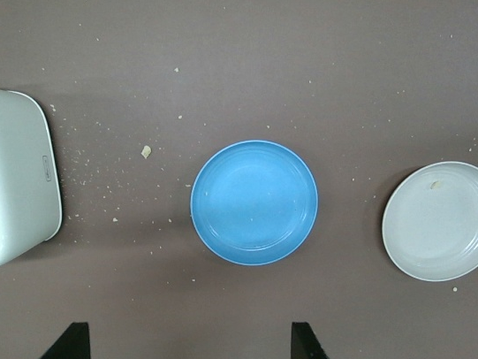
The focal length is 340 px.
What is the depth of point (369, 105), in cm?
53.2
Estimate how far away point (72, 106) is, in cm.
52.3
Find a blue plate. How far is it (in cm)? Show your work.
Pixel: (254, 202)
Endpoints: (190, 203), (318, 203)
Span in the image = 318 - 190 = 128 px
Actual span ≈ 20.1 cm
Depth = focal length × actual span / span in the image = 340 × 20.1 / 128 = 53.4 cm
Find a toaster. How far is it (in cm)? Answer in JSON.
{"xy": [17, 187], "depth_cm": 41.9}
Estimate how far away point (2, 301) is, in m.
0.580
